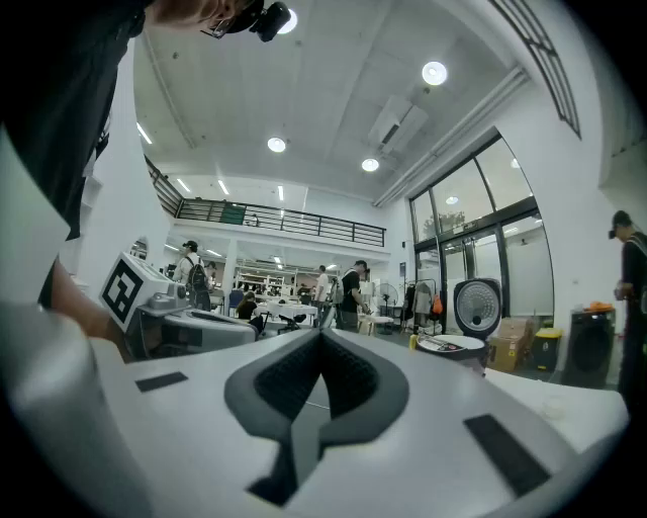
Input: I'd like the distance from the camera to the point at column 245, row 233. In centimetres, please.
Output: Around 436.5 centimetres.
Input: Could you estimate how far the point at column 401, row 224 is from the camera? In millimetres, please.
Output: It's about 5012 millimetres away.
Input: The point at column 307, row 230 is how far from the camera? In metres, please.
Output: The depth is 5.220 metres.
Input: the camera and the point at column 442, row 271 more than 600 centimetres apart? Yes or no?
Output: no
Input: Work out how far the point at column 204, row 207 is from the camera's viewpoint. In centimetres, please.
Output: Looks like 452.3 centimetres.
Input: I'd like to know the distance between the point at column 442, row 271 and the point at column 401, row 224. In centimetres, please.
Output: My estimate is 222.2 centimetres.
